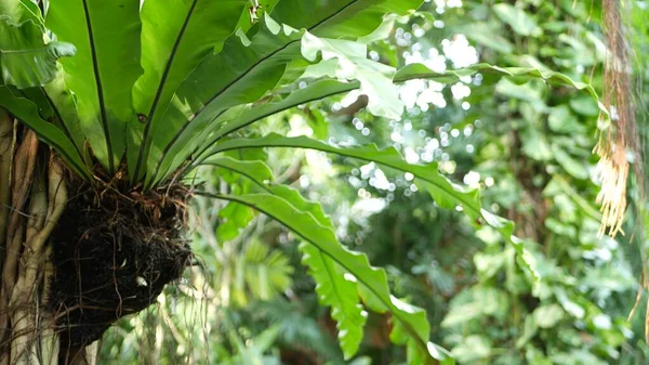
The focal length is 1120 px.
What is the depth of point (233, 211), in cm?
242.1
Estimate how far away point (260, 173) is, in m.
2.186
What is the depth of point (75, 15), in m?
1.653
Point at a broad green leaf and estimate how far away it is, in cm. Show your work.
Location: (399, 77)
Edges: (211, 132), (591, 87)
Size in pixels = √((591 - 211)² + (132 - 87)²) = 383 px
Real size ≈ 66.0 cm
Depth = focal length · real size / size in pixels = 1120 · 66.0 / 383 = 193.0 cm
